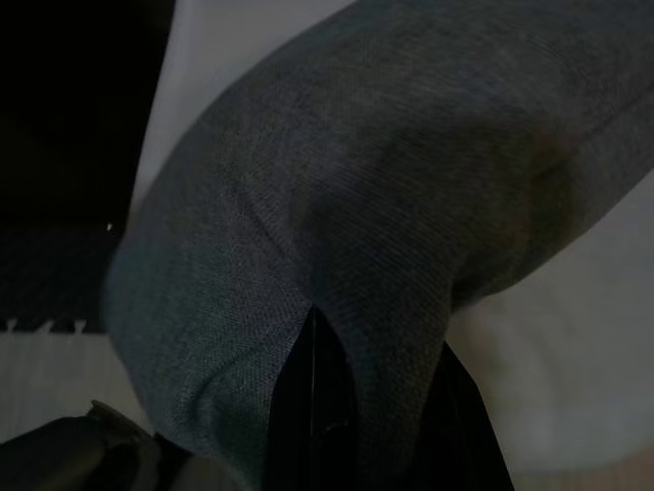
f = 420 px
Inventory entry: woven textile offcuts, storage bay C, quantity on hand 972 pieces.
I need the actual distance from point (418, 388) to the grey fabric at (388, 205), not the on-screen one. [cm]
3.5

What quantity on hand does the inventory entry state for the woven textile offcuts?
972 pieces

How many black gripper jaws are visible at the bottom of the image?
Two black gripper jaws are visible.

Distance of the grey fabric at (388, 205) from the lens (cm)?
8.4

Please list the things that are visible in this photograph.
The photograph shows a piece of grey fabric, a pair of black gripper jaws, a pale surface, a dark object at the lower left and a dark area at the upper left.

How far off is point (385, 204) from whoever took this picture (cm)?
8.4

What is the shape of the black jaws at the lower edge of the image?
Tapered, narrowing towards the top

